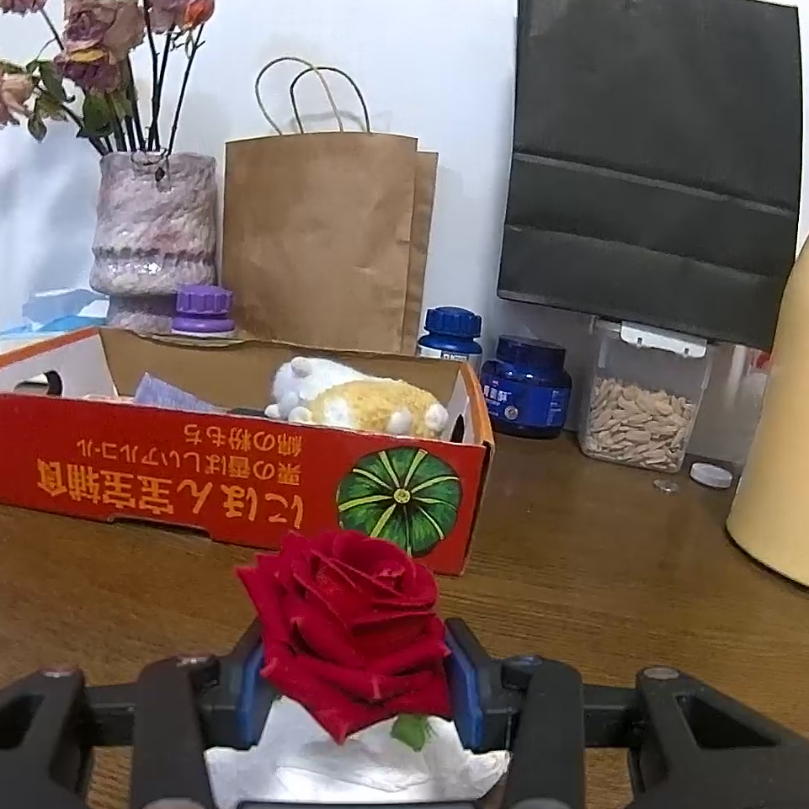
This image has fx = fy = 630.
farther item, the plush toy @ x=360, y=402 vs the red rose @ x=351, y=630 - the plush toy
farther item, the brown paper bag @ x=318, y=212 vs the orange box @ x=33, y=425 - the brown paper bag
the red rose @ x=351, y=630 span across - 35 millimetres
